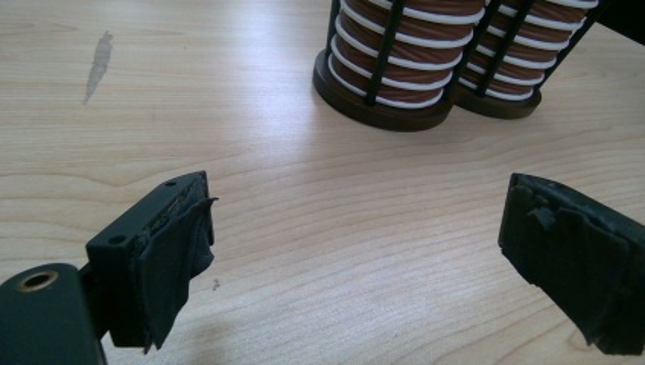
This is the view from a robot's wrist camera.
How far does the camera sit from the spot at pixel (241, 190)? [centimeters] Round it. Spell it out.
Sixteen centimetres
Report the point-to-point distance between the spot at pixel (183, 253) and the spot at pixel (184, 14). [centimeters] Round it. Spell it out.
Twenty-eight centimetres
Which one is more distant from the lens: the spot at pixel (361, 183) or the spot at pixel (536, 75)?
The spot at pixel (536, 75)
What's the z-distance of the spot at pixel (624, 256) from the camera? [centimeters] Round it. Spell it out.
Six centimetres
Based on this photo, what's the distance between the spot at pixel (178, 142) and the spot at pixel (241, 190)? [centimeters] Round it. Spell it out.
Five centimetres
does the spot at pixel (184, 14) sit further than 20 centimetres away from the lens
Yes
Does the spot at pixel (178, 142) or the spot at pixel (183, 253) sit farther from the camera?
The spot at pixel (178, 142)
